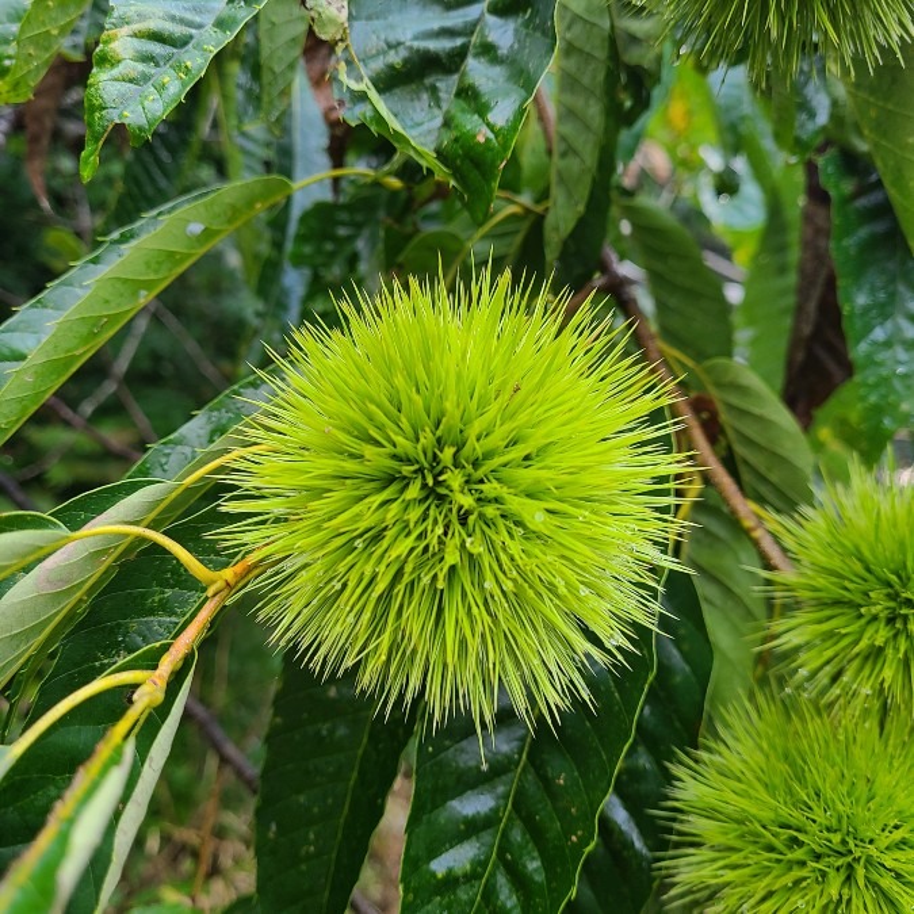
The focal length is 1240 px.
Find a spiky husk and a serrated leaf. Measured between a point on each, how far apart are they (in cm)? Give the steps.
Spiky husk: at (458, 496), depth ≈ 18.9 cm
Serrated leaf: at (726, 596), depth ≈ 24.9 cm
Difference across the image ≈ 5.8 cm
Depth difference = 24.9 - 18.9 = 6.0 cm
Straight-line distance = sqrt(difference across the image^2 + depth difference^2) = sqrt(5.8^2 + 6.0^2) = 8.3 cm
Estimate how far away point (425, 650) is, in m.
0.193
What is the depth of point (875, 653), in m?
0.214
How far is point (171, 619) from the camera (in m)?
0.205
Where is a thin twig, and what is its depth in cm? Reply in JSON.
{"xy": [691, 419], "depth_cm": 24.3}
